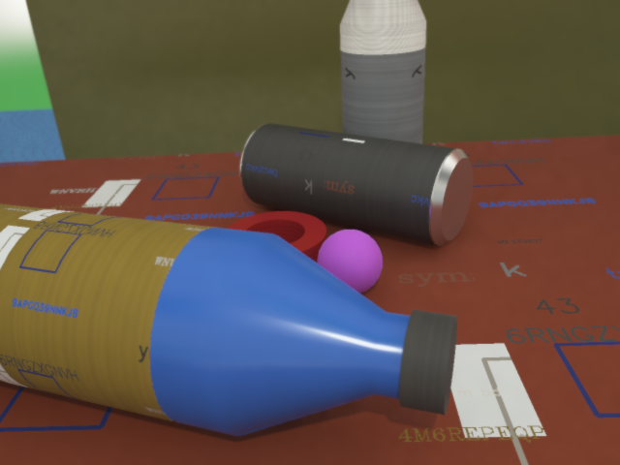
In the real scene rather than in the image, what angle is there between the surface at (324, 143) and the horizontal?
24 degrees

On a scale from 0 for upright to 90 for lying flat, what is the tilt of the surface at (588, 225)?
90 degrees

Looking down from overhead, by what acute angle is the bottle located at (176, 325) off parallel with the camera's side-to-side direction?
19 degrees

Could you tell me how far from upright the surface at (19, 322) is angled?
24 degrees

